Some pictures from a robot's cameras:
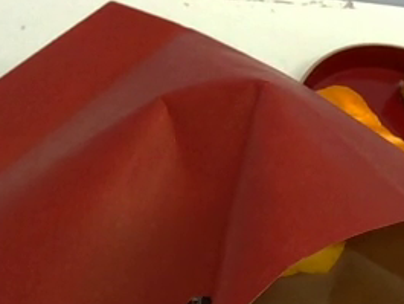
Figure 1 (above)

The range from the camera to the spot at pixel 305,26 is 61 centimeters.
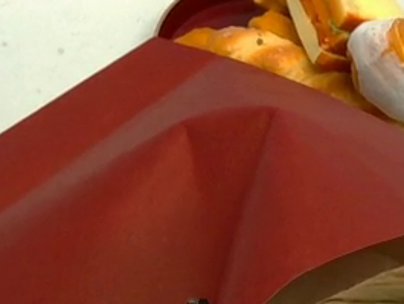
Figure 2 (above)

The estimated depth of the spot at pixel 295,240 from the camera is 12 centimeters.
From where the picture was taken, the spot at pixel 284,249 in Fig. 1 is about 14 centimeters away.
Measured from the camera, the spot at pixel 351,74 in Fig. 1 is 58 centimeters away.
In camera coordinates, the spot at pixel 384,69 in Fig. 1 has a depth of 59 centimeters.
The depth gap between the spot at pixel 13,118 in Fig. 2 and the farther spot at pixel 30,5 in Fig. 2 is 8 centimeters.
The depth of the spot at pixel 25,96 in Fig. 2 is 48 centimeters.
